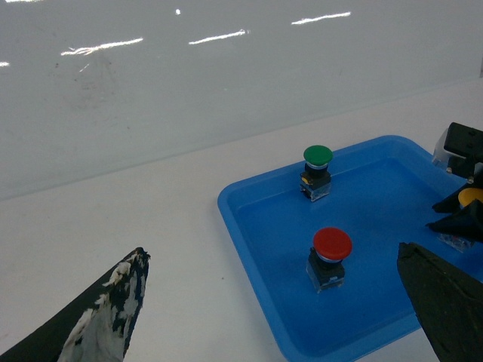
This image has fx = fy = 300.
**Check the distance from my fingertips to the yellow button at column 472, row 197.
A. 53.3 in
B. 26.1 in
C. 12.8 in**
C

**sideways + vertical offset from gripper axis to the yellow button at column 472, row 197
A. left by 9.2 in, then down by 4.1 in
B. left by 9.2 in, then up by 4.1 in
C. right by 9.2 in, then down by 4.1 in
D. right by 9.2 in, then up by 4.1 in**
C

